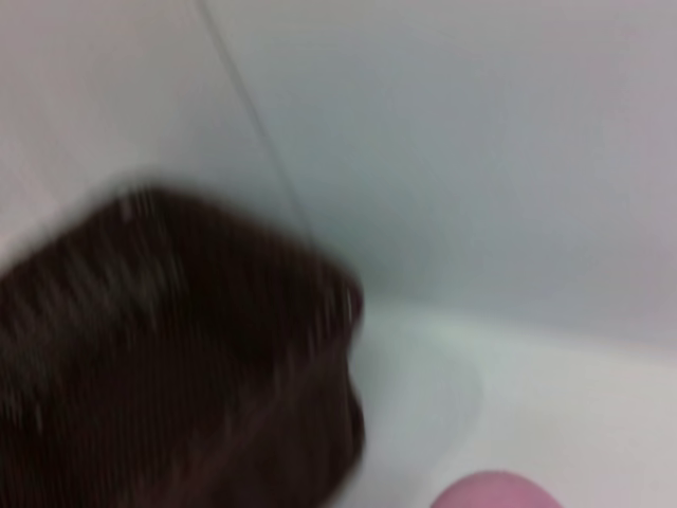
What's the distance from my viewpoint to point column 383, row 357? Round it.
Answer: Point column 383, row 357 sits about 48 centimeters away.
Would you say point column 426, row 380 sits under 20 centimeters away from the camera? (Y/N)
Answer: N.
Find the real distance, not the image one, between point column 583, row 424 and point column 550, row 421. Round it.
Answer: Around 2 centimeters, point to point.
Tell me if point column 550, row 421 is nearer to the camera than 89 centimeters. (Y/N)
Answer: Y.
camera to point column 388, row 430 distance pls
Round it.
Answer: Roughly 43 centimeters from the viewpoint.
I need to know if point column 453, row 347 is closer than 100 centimeters to the camera. (Y/N)
Answer: Y.
Is point column 583, row 424 nearer than 20 centimeters to the camera or not? (Y/N)
Answer: N.
Report the depth value at point column 499, row 416. Round it.
Answer: Around 41 centimeters.
